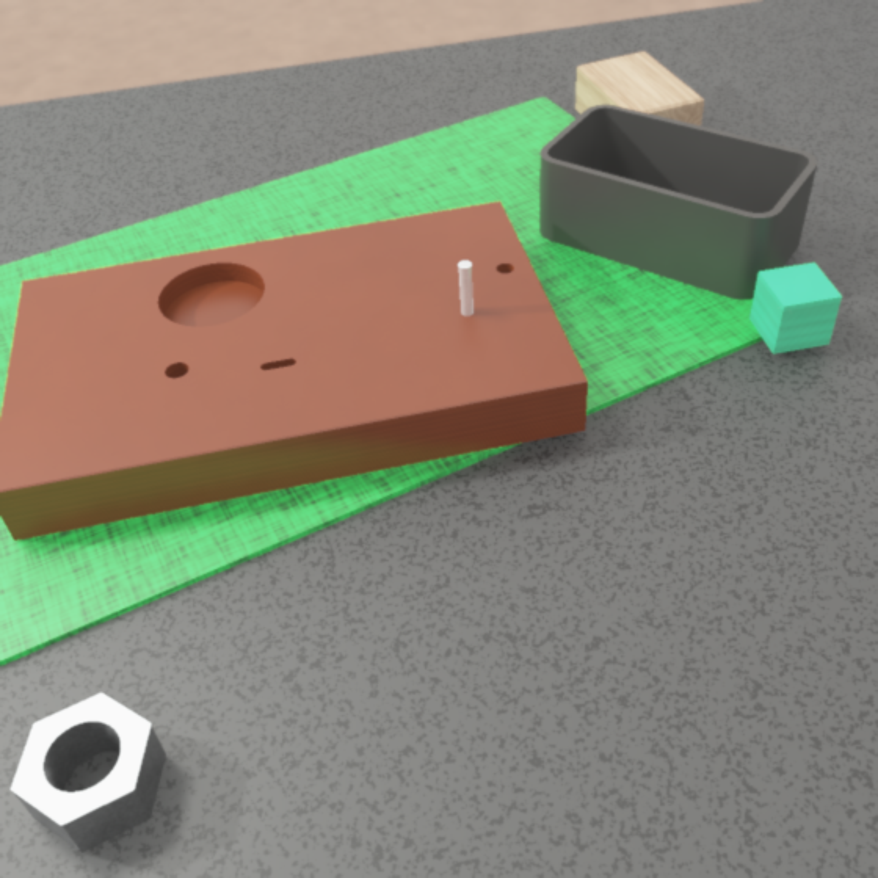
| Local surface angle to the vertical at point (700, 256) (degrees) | 0 degrees |
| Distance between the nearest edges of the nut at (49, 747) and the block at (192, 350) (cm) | 8 centimeters |
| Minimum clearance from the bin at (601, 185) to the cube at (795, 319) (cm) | 1 centimeter |
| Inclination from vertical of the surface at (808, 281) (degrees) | 90 degrees |
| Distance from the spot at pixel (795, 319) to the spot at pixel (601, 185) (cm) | 10 centimeters |
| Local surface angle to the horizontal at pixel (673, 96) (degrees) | 2 degrees |
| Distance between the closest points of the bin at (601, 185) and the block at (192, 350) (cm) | 2 centimeters |
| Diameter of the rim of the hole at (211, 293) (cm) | 4 centimeters |
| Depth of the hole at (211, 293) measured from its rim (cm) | 1 centimeter |
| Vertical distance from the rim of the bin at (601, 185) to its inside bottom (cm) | 4 centimeters |
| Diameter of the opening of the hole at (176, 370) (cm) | 1 centimeter |
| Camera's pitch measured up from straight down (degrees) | 46 degrees |
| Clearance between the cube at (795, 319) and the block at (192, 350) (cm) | 8 centimeters |
